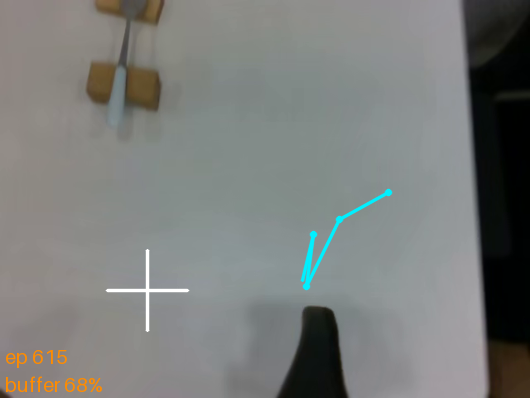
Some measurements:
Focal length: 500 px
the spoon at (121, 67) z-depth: 46.3 cm.
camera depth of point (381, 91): 51.3 cm.
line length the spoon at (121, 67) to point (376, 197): 26.7 cm.
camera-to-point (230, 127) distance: 49.0 cm.
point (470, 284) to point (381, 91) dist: 20.6 cm.
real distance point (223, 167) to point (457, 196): 22.8 cm.
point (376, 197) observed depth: 48.3 cm.
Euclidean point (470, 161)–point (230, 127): 24.0 cm.
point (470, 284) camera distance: 46.9 cm.
